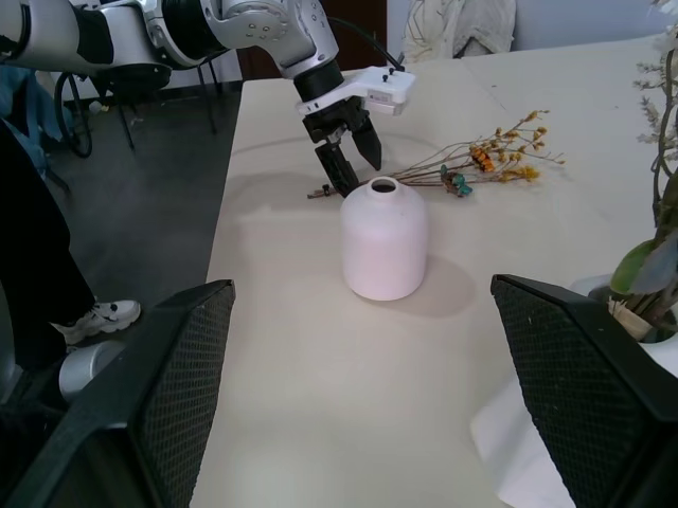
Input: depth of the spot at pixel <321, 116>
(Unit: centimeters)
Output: 41.9 centimeters.
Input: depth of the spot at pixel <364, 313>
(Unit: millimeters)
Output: 372 millimeters.
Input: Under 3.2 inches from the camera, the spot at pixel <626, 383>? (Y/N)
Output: Y.
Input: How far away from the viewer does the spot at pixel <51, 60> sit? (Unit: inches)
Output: 13.6 inches.
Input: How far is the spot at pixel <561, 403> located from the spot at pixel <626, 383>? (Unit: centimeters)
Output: 1.6 centimeters.
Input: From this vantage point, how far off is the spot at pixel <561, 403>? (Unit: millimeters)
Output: 75 millimeters.
